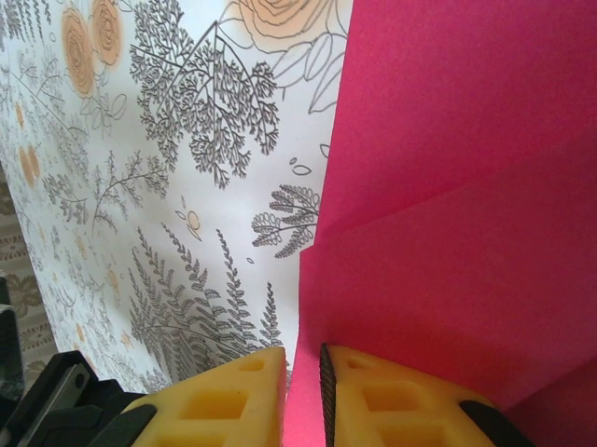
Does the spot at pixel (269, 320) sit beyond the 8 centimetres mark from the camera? Yes.
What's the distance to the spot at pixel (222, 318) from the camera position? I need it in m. 0.140
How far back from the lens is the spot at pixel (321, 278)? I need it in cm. 8.4
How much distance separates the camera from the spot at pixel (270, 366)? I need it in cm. 7.7
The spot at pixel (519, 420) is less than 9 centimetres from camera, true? Yes.
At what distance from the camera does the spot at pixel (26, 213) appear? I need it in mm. 398
